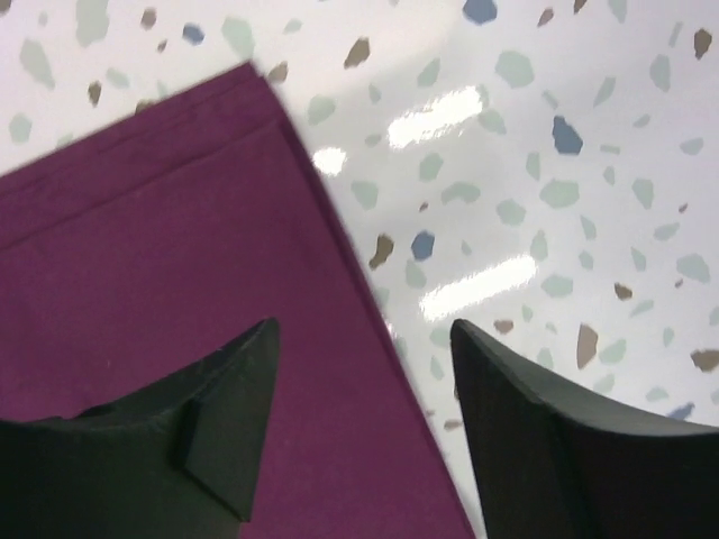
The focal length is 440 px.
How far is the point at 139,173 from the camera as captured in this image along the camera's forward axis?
220 mm

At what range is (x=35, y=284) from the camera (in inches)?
9.17

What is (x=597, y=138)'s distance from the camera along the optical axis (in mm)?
219

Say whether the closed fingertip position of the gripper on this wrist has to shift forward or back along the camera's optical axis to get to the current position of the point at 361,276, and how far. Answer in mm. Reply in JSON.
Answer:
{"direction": "forward", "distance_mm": 87}

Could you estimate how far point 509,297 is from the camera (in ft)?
0.793

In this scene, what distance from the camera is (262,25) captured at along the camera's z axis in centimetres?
20.4

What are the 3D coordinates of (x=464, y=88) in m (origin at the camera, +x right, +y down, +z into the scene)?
(0.046, -0.091, 0.212)

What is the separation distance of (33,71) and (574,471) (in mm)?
268

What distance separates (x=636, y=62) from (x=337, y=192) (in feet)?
0.516

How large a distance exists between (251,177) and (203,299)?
0.232 feet

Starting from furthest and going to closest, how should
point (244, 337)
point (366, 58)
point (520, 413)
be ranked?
point (366, 58)
point (244, 337)
point (520, 413)

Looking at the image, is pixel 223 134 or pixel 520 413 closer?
pixel 520 413

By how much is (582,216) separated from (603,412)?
0.185m

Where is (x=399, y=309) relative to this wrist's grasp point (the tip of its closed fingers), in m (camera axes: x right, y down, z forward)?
(0.018, 0.000, 0.093)

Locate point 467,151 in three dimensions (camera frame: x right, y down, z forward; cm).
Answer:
(5.0, -6.3, 22.0)

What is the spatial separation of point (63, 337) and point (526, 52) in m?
0.283

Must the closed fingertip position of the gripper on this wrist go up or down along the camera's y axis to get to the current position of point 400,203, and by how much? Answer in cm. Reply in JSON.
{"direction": "up", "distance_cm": 5.5}

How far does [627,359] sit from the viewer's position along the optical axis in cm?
25.4

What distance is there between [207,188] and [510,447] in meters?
0.190

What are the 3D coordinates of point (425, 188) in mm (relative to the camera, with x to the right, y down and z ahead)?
(29, -45, 225)

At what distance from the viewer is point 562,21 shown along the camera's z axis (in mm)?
205

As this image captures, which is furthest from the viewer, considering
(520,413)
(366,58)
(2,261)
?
(2,261)

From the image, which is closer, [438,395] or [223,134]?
[223,134]

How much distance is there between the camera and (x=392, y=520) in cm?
28.0

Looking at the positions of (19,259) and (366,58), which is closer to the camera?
(366,58)

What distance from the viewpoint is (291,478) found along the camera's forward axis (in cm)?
27.0

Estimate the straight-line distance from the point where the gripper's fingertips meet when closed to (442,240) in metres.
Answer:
0.099
